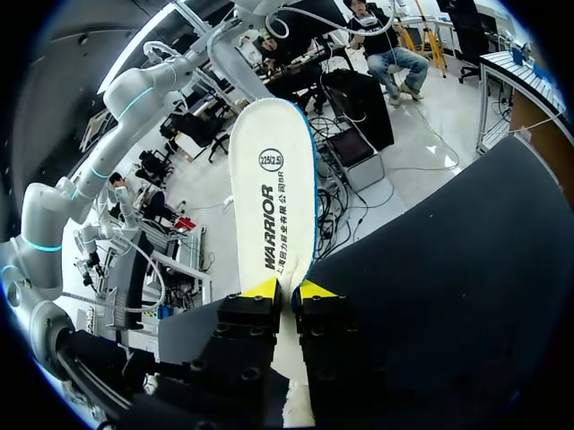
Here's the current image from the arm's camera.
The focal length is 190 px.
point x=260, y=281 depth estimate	11.9 cm.
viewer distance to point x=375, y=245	27.1 cm.
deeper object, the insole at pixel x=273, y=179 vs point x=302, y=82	Point x=302, y=82.
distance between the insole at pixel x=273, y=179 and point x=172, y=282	199.5 cm.
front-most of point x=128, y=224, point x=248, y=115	Point x=248, y=115.
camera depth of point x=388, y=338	18.8 cm.
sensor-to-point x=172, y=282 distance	155.1 cm.
